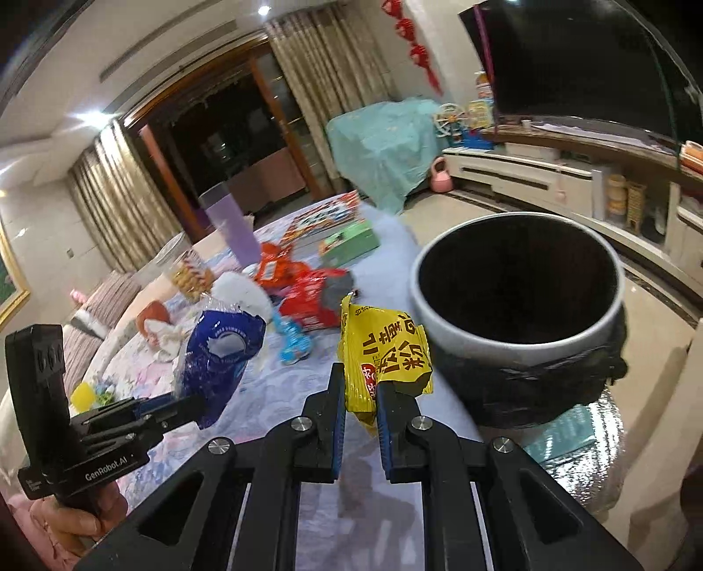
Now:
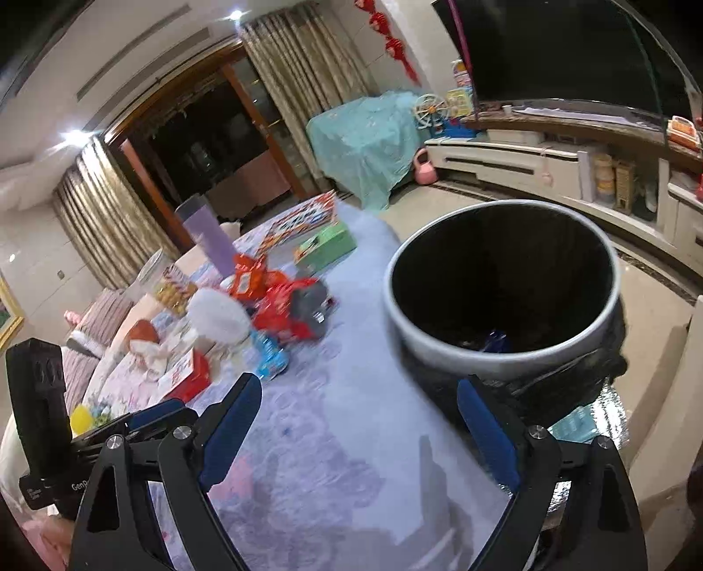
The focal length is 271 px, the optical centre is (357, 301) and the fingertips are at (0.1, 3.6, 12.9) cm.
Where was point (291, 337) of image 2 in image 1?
[317, 324]
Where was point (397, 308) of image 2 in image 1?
[424, 300]
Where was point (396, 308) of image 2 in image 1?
[423, 301]
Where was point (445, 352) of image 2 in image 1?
[467, 339]
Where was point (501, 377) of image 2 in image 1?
[516, 365]
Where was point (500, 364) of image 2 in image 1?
[514, 352]
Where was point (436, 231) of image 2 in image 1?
[460, 235]
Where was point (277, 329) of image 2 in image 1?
[304, 315]
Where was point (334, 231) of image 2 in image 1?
[359, 228]
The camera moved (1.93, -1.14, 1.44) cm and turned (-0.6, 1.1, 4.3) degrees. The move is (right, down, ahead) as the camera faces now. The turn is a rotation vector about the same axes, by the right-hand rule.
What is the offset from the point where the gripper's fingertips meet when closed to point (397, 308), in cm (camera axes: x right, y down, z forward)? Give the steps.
In image 1: (424, 300)
Lens distortion: too large to triangulate
Depth ≈ 19.9 cm
Right of the camera = (x - centre x) × depth / focal length = (397 - 357) × 19.9 / 271 = 2.9 cm
Down from the camera = (y - centre y) × depth / focal length = (308 - 301) × 19.9 / 271 = 0.5 cm
From the fingertips = (right, down, depth) - fingertips = (2.9, 0.5, 19.9) - (0.1, 3.6, 12.9) = (2.8, -3.1, 7.0) cm
Between the fingers? no
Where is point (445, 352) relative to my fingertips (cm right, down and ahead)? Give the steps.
In image 1: (467, 339)
Lens distortion: small
Corrected for the turn = (467, 339) rotated by (0.6, -1.1, -4.3) degrees = (463, 328)
Disparity in y = 328 - 352 = -24 px
Pixels from centre = 328 - 301 = 27 px
Depth = (focal length × move down - pixels from centre × move ahead) / disparity = (271 × (-1.14) - 27 × 1.44) / (-24) = (-308.94 - 38.88) / (-24) = -347.82 / (-24) = 14.5 cm
Right of the camera ≈ 4.9 cm
Down from the camera ≈ 2.8 cm
From the fingertips = (right, down, depth) - fingertips = (4.9, 2.8, 14.5) - (0.1, 3.6, 12.9) = (4.8, -0.8, 1.6) cm
Between the fingers? no
